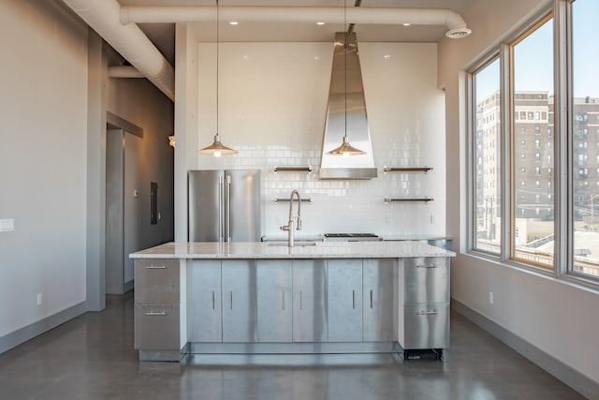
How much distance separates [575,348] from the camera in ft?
10.3

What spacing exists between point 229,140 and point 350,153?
248 centimetres

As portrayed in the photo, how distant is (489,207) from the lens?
4.81m

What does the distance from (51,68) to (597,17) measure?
509 cm

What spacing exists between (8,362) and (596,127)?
16.0 ft

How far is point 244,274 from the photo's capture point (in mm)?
3777

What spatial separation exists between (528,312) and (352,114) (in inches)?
127

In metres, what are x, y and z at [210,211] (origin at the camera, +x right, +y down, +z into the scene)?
(-1.18, 0.15, 5.75)

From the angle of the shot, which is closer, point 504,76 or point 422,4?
point 504,76

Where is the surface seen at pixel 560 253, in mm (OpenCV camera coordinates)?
(2025, 415, 3396)

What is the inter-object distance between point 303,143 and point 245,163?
2.92ft

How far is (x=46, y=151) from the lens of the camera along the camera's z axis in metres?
4.66

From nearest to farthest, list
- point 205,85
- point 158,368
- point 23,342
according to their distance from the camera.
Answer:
point 158,368
point 23,342
point 205,85

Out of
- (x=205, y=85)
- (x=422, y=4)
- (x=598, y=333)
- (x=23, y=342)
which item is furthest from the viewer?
(x=205, y=85)

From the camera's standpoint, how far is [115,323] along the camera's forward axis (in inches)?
193

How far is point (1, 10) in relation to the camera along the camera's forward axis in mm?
3955

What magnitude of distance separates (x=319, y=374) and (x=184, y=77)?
13.4 ft

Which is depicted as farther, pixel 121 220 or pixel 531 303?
pixel 121 220

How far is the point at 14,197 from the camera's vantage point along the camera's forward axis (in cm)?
412

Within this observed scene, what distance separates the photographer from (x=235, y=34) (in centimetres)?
602

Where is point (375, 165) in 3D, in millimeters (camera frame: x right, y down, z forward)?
(1105, -502, 6332)

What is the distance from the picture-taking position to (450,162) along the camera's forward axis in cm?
566

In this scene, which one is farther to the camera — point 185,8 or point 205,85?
point 205,85
